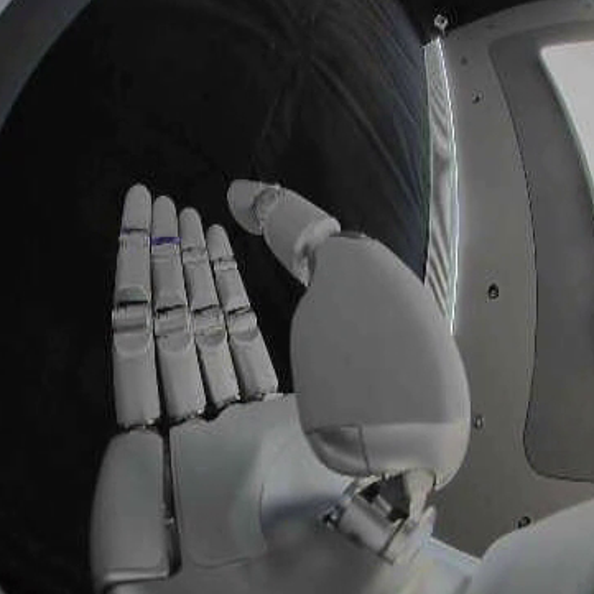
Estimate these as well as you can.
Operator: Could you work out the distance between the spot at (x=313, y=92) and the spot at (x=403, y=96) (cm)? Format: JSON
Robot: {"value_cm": 113.9}
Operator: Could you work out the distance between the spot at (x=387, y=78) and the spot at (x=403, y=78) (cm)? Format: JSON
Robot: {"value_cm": 40.0}
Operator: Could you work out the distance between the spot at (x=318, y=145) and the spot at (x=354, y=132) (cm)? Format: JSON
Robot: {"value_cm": 29.5}
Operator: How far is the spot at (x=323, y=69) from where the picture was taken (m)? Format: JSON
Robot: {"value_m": 0.802}
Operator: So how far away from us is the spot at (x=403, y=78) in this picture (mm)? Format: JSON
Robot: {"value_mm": 1385}
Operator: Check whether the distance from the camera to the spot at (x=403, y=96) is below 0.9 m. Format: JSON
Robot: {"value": false}
